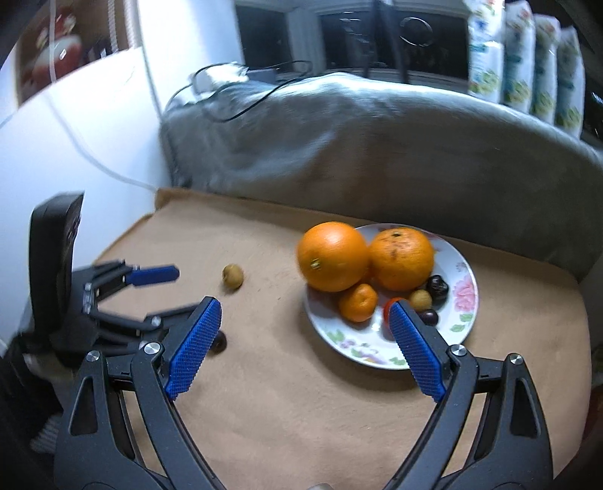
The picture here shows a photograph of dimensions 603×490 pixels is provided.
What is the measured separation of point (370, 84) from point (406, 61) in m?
0.107

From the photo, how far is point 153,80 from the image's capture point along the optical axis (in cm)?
33.3

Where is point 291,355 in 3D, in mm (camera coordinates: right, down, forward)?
(-11, 111, 201)

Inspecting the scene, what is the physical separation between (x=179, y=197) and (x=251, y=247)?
0.252 metres

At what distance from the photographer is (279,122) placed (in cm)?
27.2

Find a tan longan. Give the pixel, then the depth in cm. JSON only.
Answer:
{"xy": [233, 276], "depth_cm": 26.1}

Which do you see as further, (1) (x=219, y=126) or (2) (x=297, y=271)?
(1) (x=219, y=126)

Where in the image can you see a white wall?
(75, 150)

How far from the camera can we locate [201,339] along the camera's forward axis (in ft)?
0.278

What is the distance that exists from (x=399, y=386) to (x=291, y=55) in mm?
1118

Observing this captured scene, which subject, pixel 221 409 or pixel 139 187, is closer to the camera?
pixel 221 409

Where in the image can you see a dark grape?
(218, 343)

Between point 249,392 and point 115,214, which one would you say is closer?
point 249,392

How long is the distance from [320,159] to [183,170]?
0.338 metres

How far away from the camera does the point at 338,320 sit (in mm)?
206

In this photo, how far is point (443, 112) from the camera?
0.173 meters

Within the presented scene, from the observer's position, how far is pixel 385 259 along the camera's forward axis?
208mm

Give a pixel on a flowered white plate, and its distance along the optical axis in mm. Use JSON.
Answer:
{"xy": [465, 297], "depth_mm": 184}

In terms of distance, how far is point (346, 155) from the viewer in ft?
0.812

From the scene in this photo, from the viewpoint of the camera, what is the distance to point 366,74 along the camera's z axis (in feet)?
0.988

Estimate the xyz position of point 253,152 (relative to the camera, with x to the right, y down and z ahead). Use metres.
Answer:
(-0.072, -0.124, 0.313)

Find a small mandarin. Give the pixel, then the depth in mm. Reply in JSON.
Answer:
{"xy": [358, 301], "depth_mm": 200}
